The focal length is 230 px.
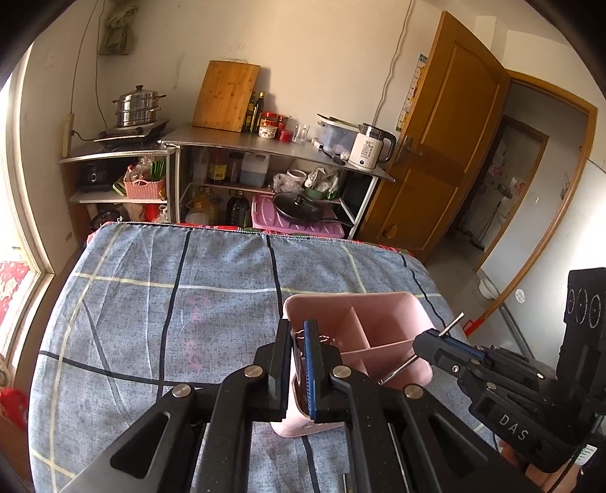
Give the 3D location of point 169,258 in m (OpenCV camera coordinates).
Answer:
(-0.226, -0.013, 0.360)

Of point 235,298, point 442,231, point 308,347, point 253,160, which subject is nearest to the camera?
point 308,347

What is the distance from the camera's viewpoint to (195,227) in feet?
1.434

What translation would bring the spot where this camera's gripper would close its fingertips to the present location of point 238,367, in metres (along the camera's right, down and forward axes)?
(-0.076, 0.091, 0.131)

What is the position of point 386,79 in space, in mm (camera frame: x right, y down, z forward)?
(576, -1240, 1108)

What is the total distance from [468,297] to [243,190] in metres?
2.239

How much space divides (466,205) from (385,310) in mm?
3353

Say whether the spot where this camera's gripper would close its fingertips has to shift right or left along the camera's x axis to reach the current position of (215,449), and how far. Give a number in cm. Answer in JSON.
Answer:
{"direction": "left", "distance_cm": 2.2}

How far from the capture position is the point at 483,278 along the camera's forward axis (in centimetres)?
217.3

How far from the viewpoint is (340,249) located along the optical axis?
1.649 feet

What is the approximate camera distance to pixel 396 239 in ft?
5.331

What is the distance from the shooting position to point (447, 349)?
0.417 feet

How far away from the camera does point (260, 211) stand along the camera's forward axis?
1314mm

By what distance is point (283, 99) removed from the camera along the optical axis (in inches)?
45.38

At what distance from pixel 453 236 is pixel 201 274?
3455 mm

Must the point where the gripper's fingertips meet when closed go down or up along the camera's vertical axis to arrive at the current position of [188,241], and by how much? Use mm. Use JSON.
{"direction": "up", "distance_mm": 80}

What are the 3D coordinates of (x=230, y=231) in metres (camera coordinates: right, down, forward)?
(-0.141, -0.069, 0.454)

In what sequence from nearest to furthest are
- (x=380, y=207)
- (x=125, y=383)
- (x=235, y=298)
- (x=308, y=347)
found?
1. (x=308, y=347)
2. (x=125, y=383)
3. (x=235, y=298)
4. (x=380, y=207)

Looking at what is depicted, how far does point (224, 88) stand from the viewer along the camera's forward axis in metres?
0.996

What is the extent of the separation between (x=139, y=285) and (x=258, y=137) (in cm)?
112.1

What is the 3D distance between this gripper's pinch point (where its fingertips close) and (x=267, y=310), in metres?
0.214

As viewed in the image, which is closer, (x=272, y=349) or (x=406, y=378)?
(x=272, y=349)

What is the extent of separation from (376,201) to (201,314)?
1.316m

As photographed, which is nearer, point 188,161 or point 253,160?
point 188,161

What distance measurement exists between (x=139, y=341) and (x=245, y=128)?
1.322 metres

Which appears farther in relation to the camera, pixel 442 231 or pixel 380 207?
pixel 442 231

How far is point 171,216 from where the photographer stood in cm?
107.3
